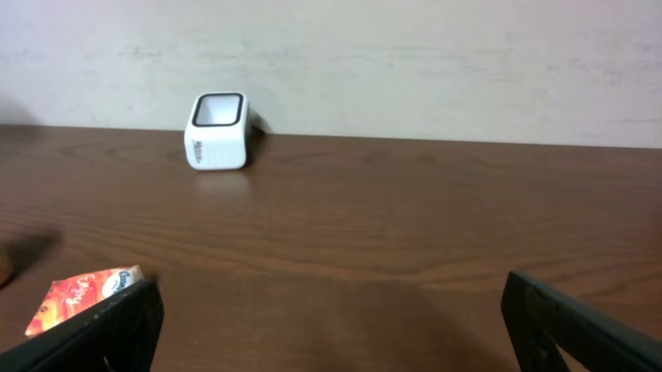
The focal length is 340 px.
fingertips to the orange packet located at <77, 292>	275 millimeters
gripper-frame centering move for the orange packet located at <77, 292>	left 206 millimeters, then down 122 millimeters
